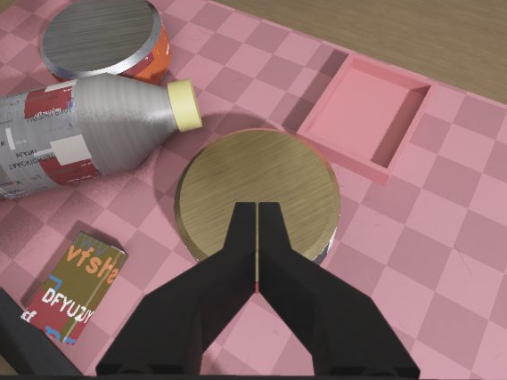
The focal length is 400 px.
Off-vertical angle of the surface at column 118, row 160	3 deg
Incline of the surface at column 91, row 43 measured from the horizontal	0 deg
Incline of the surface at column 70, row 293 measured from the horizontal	0 deg
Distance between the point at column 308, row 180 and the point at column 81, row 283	130 mm
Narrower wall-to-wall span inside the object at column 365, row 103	53 mm
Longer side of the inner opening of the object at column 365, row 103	69 mm
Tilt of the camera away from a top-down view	26 deg
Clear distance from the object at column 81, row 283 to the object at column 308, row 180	34 mm
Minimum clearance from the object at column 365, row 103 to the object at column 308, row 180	12 mm
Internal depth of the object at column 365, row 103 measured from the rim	11 mm
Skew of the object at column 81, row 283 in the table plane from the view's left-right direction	64 deg
